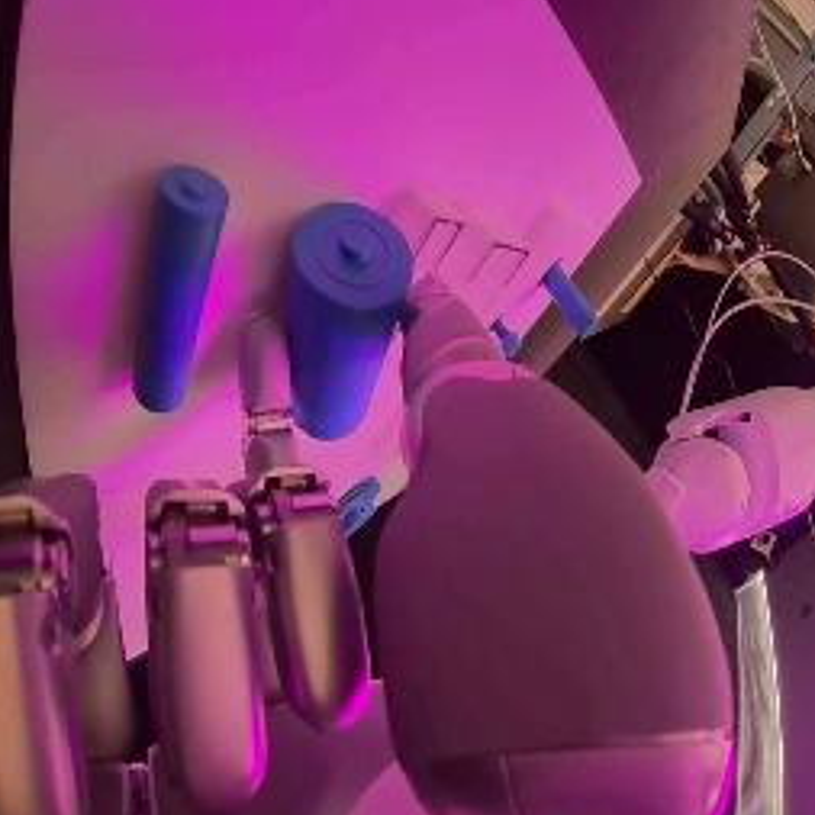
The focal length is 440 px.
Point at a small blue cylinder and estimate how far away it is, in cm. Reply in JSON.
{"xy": [188, 204], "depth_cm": 7.0}
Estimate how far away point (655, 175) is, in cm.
29.8
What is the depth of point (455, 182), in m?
0.140
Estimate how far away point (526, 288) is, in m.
0.252
